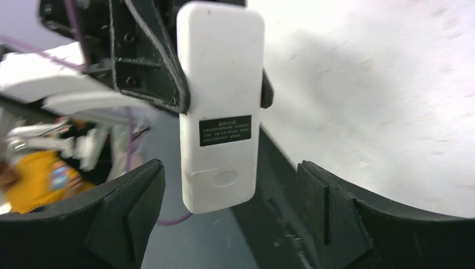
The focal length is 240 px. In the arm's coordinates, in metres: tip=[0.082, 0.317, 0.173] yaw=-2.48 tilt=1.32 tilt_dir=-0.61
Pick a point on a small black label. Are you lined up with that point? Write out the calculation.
Small black label: at (224, 130)
Where the gripper would land if it went straight down: (355, 183)
Offset right in the picture ≈ -0.001 m
Offset up in the picture ≈ 0.021 m
Picture right, in the arm's axes = (cos(yaw), sin(yaw)) = (cos(-2.48), sin(-2.48)) = (-0.789, -0.614)
Picture up, in the arm's axes = (-sin(yaw), cos(yaw)) = (0.614, -0.789)
Move = offset right × picture right + offset up × picture up = -0.001 × (-0.789, -0.614) + 0.021 × (0.614, -0.789) = (0.014, -0.016) m
New position = tip + move = (0.082, 0.317) + (0.014, -0.016) = (0.096, 0.301) m
Distance to move = √(0.014² + (-0.016)²) = 0.021 m
Lined up (within 0.02 m)? 0.021 ≥ 0.02, so no
